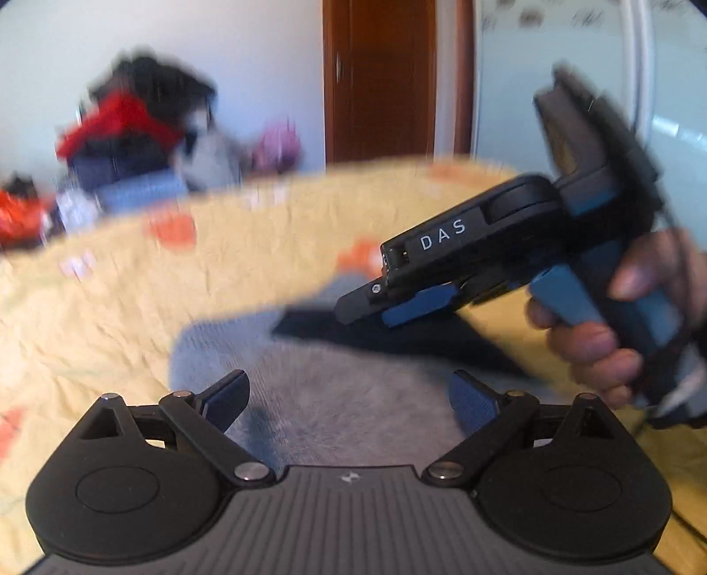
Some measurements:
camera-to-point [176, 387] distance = 18.2 centimeters
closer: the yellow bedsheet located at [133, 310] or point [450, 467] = Point [450, 467]
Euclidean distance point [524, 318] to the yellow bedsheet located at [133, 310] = 37.5 centimeters
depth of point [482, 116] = 122.1 centimeters
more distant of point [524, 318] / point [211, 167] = Point [211, 167]
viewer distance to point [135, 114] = 117.8 centimeters
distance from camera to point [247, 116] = 195.1 centimeters
